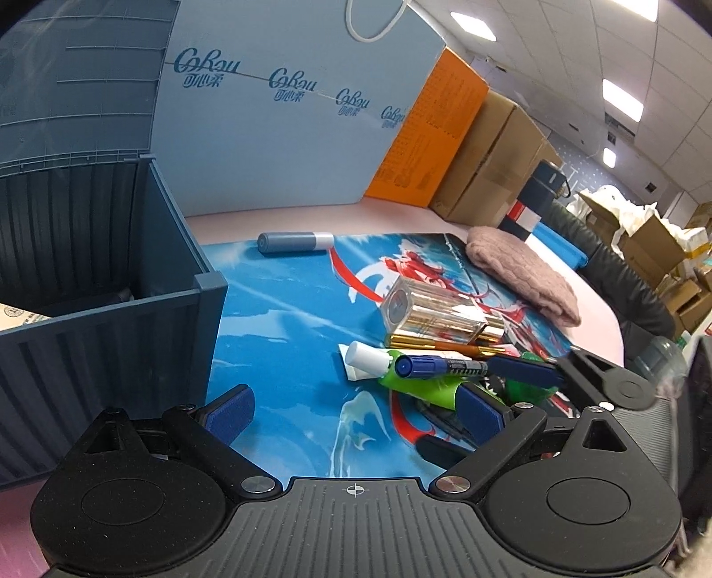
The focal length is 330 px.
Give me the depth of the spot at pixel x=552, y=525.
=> 4.1 centimetres
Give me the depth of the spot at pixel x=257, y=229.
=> 30.7 centimetres
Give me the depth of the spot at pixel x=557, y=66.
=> 283.4 centimetres
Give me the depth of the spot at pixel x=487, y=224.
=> 70.5 centimetres
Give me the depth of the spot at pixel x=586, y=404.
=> 16.5 centimetres
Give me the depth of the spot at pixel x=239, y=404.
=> 12.4 centimetres
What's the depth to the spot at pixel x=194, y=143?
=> 21.9 centimetres
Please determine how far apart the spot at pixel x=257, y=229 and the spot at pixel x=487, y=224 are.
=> 57.2 centimetres
